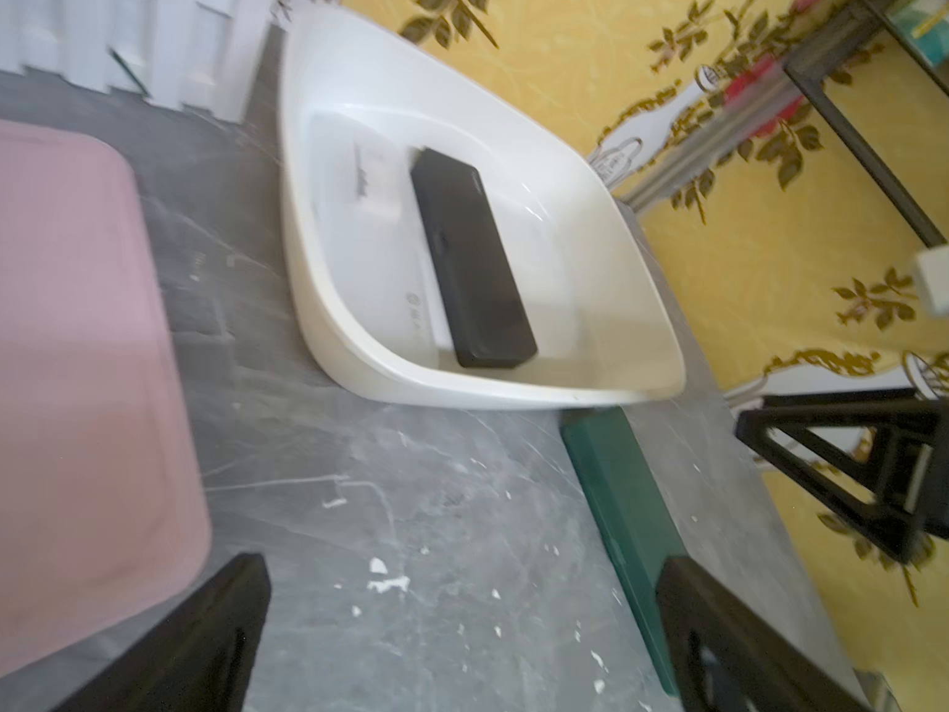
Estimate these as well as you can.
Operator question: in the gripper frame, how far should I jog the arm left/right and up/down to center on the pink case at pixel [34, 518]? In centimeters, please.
left by 13.8 centimeters, down by 2.1 centimeters
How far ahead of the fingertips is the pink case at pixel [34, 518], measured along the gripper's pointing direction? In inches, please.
approximately 1.4 inches
